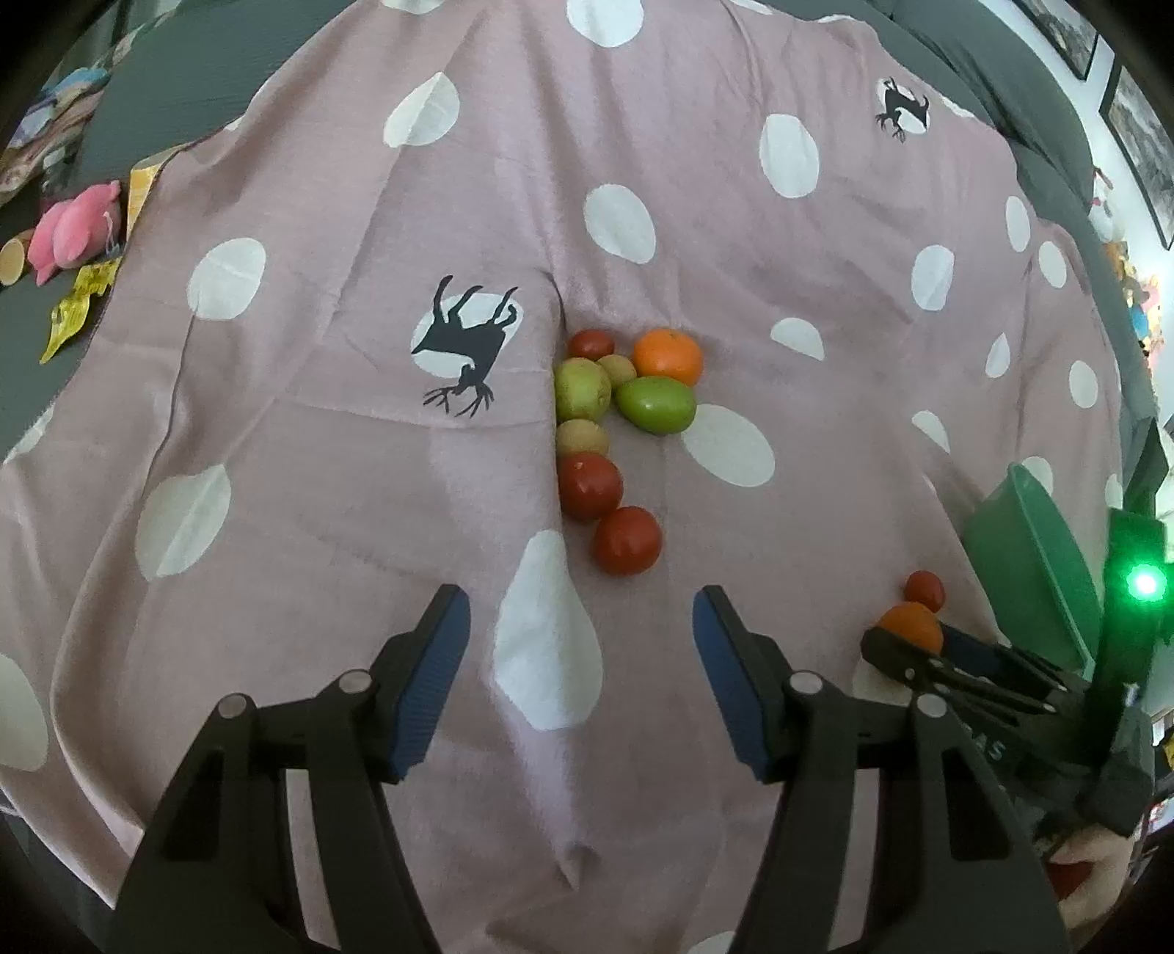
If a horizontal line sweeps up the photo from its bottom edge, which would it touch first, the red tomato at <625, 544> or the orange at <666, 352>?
the red tomato
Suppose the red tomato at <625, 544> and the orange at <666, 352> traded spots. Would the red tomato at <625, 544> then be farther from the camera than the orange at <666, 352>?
yes
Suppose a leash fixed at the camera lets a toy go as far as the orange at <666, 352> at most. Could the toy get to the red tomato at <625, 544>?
yes
